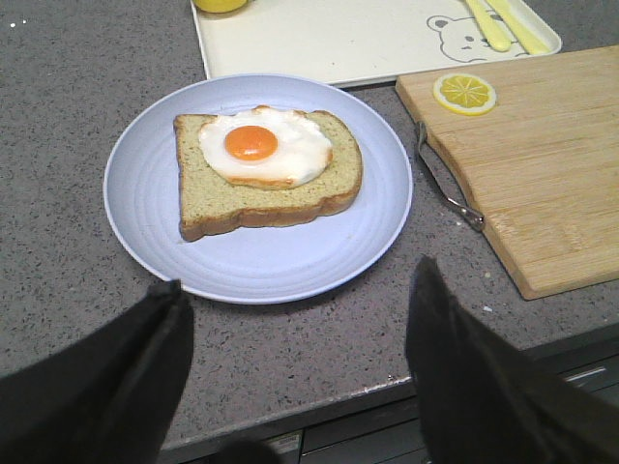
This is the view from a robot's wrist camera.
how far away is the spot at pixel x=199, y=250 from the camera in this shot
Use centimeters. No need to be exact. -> 34 centimeters
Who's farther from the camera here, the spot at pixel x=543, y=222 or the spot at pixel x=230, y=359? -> the spot at pixel x=543, y=222
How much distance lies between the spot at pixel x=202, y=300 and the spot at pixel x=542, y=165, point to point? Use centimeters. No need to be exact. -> 29 centimeters
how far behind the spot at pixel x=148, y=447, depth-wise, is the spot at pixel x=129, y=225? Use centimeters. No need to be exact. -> 24 centimeters
